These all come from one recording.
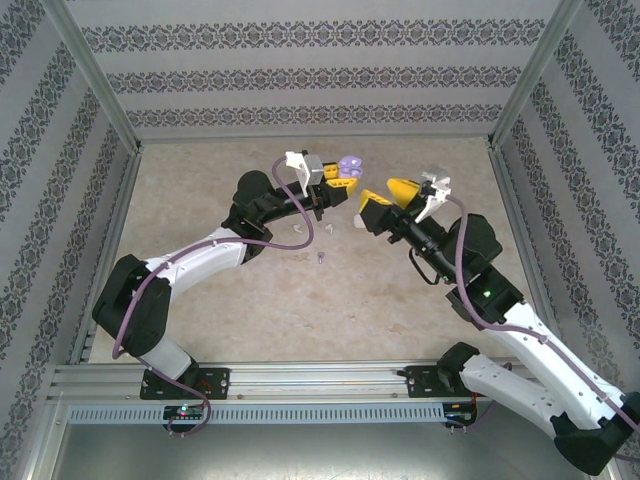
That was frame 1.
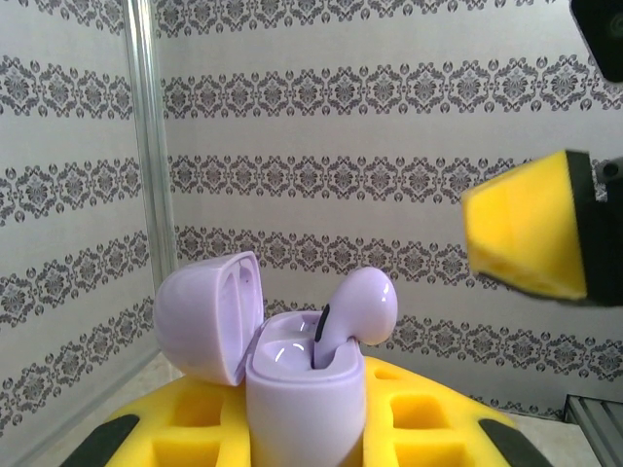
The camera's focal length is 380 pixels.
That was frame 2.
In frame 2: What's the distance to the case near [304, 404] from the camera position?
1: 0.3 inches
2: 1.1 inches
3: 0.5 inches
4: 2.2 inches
4
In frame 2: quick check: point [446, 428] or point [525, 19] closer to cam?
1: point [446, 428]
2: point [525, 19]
1
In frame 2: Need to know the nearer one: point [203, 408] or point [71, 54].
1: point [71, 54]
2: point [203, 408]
2
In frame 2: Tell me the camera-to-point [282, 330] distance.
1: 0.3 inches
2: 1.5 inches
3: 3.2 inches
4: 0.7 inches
3
